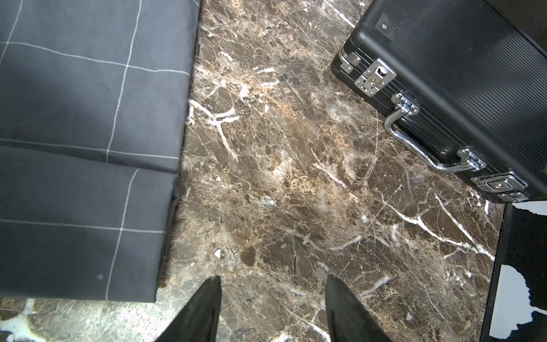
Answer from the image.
Less than 13 cm between the lens and the black latched case at x=473, y=74? (yes/no)
It may not be in the frame, in which case answer "unknown". -> no
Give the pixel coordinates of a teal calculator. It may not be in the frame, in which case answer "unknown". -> unknown
i need the depth for point x=487, y=108
Tell me briefly. -> Approximately 22.2 cm.
